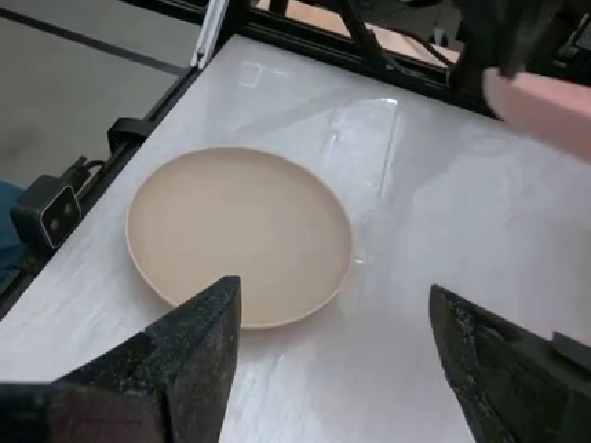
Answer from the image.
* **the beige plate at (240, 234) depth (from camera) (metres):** 0.40
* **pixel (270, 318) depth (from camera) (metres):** 0.34
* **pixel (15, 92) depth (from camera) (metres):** 1.63
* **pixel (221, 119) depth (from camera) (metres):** 0.52
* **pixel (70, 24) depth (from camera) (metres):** 2.02
